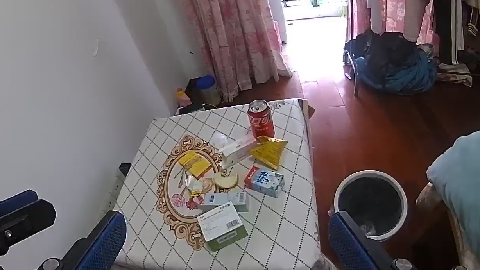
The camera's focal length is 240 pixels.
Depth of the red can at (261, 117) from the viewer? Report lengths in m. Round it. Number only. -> 0.62
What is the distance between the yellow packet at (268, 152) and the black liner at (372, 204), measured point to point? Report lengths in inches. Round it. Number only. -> 19
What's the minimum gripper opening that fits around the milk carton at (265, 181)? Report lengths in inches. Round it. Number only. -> 2
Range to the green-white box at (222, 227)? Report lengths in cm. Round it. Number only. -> 47
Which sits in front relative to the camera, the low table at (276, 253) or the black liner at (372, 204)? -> low table
